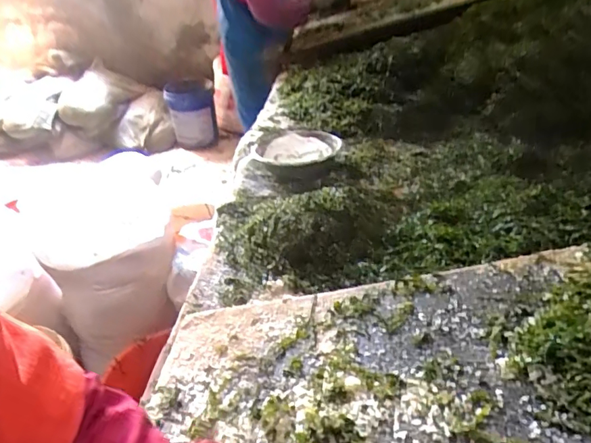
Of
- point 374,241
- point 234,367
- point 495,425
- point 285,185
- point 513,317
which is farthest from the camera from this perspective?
point 285,185

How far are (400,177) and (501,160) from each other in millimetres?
199

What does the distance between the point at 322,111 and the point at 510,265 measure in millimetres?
925

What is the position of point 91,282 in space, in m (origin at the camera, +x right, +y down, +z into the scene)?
(-0.581, 0.174, 1.393)

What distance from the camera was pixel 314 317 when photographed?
58.6cm

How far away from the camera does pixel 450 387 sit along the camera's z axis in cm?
45.1

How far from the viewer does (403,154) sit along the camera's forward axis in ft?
3.70

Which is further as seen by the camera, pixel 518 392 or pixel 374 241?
pixel 374 241

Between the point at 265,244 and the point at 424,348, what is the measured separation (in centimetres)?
40.2

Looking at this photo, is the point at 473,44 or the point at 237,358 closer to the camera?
the point at 237,358

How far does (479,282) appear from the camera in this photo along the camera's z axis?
1.811ft

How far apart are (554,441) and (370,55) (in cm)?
113.9

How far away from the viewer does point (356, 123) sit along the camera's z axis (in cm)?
124.5

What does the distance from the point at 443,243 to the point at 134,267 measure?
923 millimetres

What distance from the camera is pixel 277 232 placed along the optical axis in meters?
0.84

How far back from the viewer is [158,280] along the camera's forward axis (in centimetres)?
135.8

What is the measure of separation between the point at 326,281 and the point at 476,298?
28.5 centimetres

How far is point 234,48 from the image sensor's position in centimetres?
187.3

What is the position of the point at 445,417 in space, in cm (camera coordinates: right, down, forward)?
(13.1, 17.1, 42.5)

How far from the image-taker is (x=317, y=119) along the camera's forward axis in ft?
4.17

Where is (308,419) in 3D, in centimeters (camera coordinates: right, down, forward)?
(1.2, 18.6, 45.9)

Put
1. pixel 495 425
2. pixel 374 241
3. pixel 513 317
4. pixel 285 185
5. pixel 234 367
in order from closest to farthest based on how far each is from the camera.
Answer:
pixel 495 425 < pixel 513 317 < pixel 234 367 < pixel 374 241 < pixel 285 185

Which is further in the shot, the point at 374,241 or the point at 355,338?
the point at 374,241
